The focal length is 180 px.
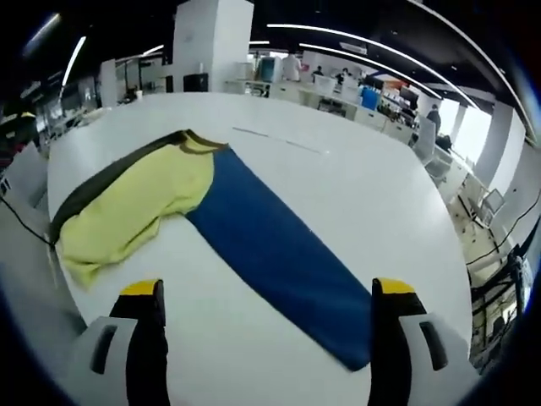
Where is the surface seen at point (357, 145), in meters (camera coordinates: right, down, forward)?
(0.308, -0.197, 0.539)

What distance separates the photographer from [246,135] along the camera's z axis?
0.48 metres

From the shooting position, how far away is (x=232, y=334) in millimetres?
138

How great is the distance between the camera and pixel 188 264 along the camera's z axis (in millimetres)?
189

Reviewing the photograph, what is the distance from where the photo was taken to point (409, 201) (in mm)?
336

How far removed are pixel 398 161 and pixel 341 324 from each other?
0.62 m

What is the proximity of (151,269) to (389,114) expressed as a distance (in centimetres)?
257.0

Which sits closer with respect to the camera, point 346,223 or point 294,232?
point 294,232

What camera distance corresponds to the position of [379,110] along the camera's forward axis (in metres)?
1.77

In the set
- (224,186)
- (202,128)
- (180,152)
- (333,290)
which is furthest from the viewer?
(202,128)

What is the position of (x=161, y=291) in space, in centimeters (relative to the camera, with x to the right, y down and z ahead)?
(-6.6, 5.4, 8.6)

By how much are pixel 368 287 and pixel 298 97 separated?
2.40 meters

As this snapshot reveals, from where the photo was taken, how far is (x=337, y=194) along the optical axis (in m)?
0.32

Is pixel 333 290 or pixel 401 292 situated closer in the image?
pixel 401 292

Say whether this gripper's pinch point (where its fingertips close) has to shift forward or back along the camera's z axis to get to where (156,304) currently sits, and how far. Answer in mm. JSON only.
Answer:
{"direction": "back", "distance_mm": 58}

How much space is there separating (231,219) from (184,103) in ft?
2.97

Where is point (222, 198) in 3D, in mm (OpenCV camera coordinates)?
(-71, -8, 277)

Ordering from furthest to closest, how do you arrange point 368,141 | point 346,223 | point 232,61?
point 232,61
point 368,141
point 346,223

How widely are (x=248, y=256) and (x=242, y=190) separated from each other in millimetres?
124

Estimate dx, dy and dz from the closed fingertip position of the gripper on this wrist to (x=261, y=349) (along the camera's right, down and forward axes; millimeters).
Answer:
(-17, 85, 1)

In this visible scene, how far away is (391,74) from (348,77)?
3.85 m

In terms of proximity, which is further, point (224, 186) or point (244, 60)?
point (244, 60)

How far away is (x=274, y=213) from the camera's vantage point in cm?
26.7

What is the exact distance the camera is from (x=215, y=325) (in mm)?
143

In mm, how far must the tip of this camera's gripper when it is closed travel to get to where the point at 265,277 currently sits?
70

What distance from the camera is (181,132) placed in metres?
0.41

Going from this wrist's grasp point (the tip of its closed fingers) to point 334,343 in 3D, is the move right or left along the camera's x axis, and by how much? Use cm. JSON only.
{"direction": "right", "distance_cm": 5.8}
